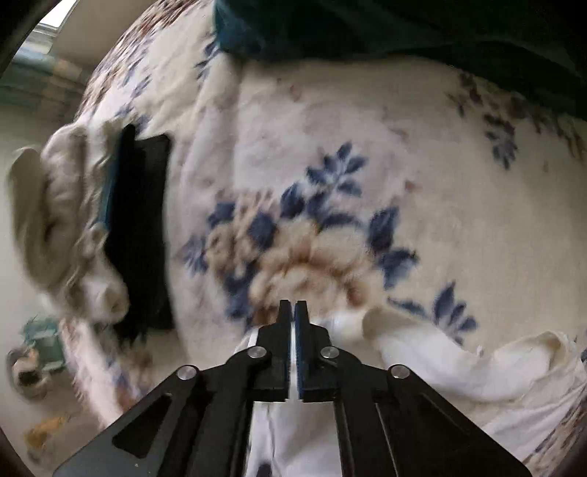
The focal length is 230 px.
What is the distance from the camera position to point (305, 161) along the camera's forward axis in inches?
7.25

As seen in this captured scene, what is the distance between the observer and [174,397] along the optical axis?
53 mm

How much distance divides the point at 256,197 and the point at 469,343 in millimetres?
231

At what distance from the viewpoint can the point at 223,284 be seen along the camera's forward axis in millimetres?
206

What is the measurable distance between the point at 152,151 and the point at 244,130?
147 millimetres

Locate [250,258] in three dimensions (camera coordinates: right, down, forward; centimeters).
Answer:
(-3.5, 1.0, 19.7)

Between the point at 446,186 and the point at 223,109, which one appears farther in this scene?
the point at 223,109

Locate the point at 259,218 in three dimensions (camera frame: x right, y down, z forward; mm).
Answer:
(-27, -26, 196)

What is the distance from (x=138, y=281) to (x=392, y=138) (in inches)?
11.78

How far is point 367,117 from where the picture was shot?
6.55 inches

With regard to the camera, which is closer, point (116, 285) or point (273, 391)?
point (273, 391)

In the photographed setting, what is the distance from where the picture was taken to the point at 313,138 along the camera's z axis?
0.182 meters

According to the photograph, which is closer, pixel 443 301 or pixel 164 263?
pixel 443 301

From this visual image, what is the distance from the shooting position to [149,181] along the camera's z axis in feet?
0.778

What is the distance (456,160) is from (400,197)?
6.6cm

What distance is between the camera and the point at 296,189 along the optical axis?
0.610 feet

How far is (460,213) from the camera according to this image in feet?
0.463
